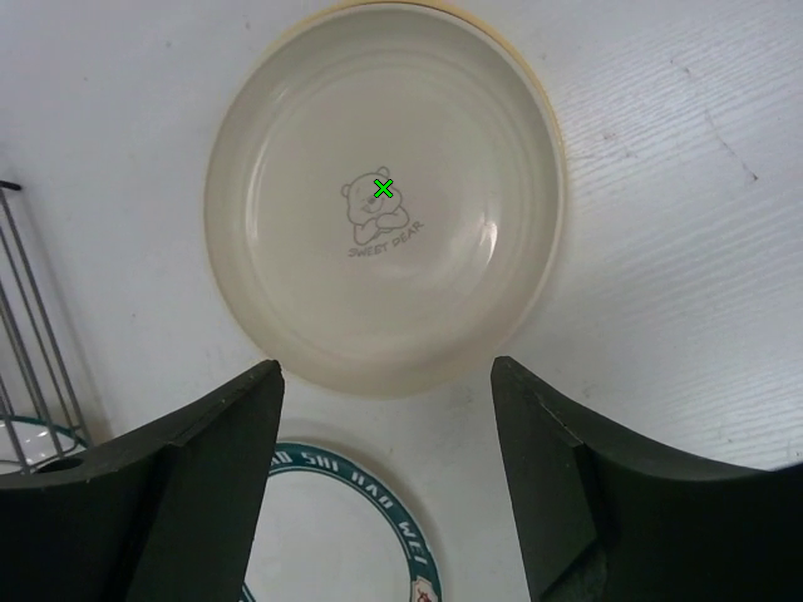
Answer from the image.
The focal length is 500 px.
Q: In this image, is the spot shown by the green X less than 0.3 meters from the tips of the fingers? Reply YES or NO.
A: YES
